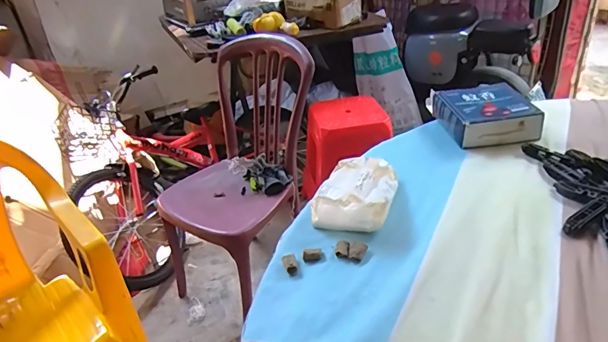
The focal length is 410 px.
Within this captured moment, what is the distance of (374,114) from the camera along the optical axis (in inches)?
67.06

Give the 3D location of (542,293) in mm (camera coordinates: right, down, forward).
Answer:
(258, 133, 445)

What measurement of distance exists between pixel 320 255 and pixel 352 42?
191.4cm

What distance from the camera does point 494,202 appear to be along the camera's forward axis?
22.99 inches

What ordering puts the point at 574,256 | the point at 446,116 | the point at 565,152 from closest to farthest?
the point at 574,256
the point at 565,152
the point at 446,116

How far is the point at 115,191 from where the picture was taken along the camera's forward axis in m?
1.802

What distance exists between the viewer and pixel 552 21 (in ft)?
7.882

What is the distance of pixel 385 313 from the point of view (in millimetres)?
441

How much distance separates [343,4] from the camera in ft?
5.841

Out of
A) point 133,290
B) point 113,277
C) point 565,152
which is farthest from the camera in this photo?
point 133,290

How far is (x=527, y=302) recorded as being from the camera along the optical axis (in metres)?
0.437

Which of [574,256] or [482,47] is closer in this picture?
[574,256]

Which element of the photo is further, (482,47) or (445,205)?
(482,47)

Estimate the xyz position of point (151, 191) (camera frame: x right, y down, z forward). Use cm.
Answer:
(-68.9, 9.5, 186.7)

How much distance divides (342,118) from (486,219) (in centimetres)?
116.6

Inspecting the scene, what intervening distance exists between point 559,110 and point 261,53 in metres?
0.973

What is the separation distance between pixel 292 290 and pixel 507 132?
0.460 metres

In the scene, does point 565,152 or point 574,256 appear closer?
point 574,256

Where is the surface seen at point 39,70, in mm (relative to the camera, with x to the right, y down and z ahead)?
(-1486, -565, 2318)

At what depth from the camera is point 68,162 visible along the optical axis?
5.960 feet

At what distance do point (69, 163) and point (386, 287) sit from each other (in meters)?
1.777

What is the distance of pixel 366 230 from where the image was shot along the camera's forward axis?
0.545m

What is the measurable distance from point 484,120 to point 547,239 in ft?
0.817
